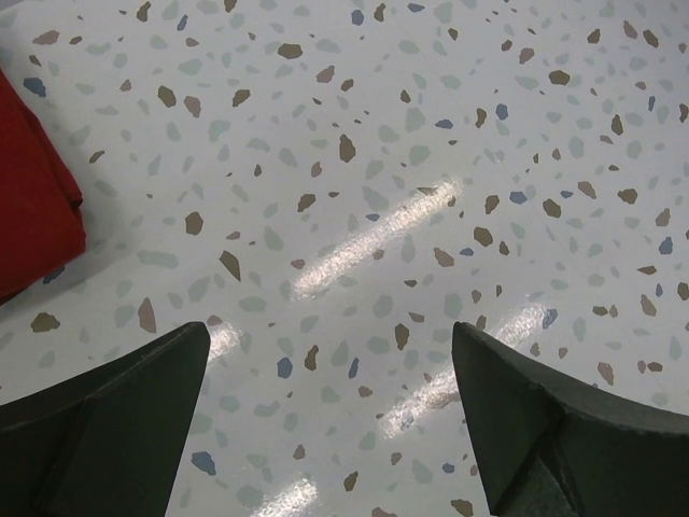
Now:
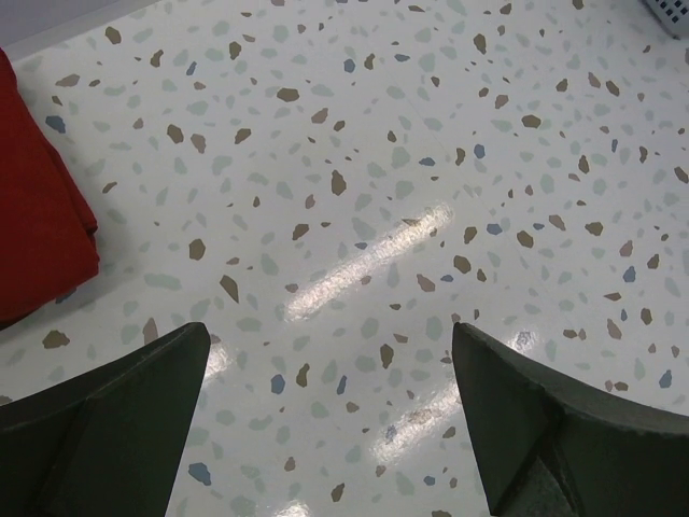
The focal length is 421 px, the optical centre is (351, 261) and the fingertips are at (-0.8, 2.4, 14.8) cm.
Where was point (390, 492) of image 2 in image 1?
[406, 481]
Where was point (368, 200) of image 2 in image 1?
[380, 167]
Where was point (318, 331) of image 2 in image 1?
[327, 311]
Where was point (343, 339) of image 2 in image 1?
[355, 319]
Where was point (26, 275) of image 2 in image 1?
[5, 253]
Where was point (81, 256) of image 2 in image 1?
[66, 233]
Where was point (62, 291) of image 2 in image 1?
[49, 270]
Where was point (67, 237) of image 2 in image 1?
[49, 212]
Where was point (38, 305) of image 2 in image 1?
[23, 286]
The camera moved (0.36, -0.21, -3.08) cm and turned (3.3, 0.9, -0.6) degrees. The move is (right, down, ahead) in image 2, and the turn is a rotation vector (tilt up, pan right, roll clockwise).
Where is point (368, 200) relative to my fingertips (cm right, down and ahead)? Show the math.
Match in image 1: (380, 167)
Lens distortion: small
Corrected for the turn = (380, 167) rotated by (-3.3, -0.9, 0.6) degrees = (374, 193)
Shift in y = 193 - 200 = -7 px, too small to triangulate
Estimated depth ~ 39.4 cm
Right of the camera = (x - centre x) * depth / focal length = (368 - 351) * 39.4 / 421 = 1.6 cm
Down from the camera = (y - centre y) * depth / focal length = (200 - 261) * 39.4 / 421 = -5.7 cm
From the fingertips = (right, down, depth) - fingertips = (1.6, -5.7, 39.4) - (-0.8, 2.4, 14.8) = (2.4, -8.1, 24.6) cm
Between the fingers? no
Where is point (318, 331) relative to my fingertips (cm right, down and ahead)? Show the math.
Match in image 1: (327, 311)
Lens distortion: small
Corrected for the turn = (327, 311) rotated by (-3.3, -0.9, 0.6) degrees = (319, 336)
Shift in y = 336 - 331 = 5 px, too small to triangulate
Estimated depth ~ 36.2 cm
Right of the camera = (x - centre x) * depth / focal length = (318 - 351) * 36.2 / 421 = -2.8 cm
Down from the camera = (y - centre y) * depth / focal length = (331 - 261) * 36.2 / 421 = 6.0 cm
From the fingertips = (right, down, depth) - fingertips = (-2.8, 6.0, 36.2) - (-0.8, 2.4, 14.8) = (-2.0, 3.6, 21.4) cm
Between the fingers? no
